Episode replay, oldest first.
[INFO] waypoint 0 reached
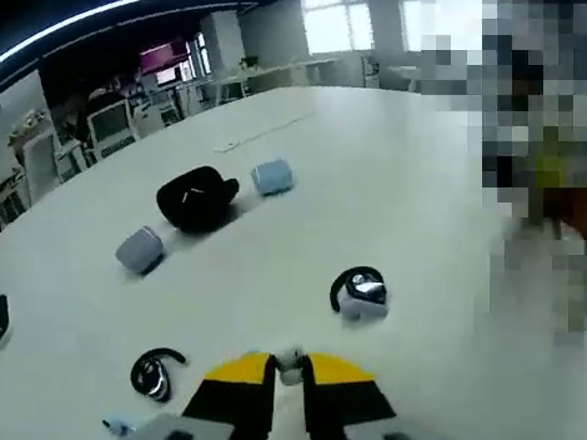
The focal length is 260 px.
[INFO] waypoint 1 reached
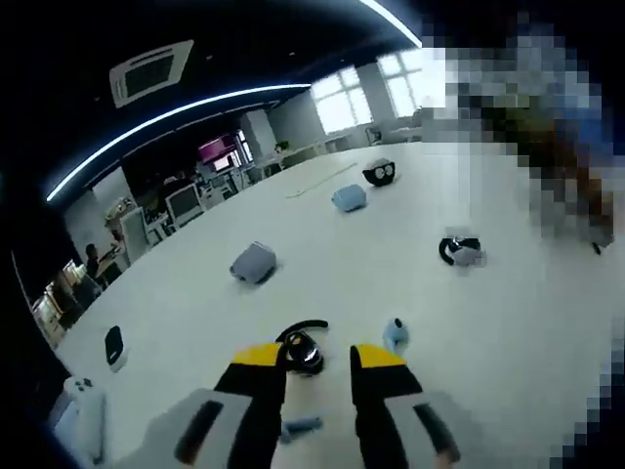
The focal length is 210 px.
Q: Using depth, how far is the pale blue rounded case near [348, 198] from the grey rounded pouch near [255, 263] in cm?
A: Approximately 17.5 centimetres.
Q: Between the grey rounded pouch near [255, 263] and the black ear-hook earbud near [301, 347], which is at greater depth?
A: The grey rounded pouch is further away.
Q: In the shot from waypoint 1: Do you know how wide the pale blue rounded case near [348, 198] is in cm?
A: Approximately 5.5 centimetres.
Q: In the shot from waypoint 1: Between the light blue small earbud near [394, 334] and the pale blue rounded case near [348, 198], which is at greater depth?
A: That's the pale blue rounded case.
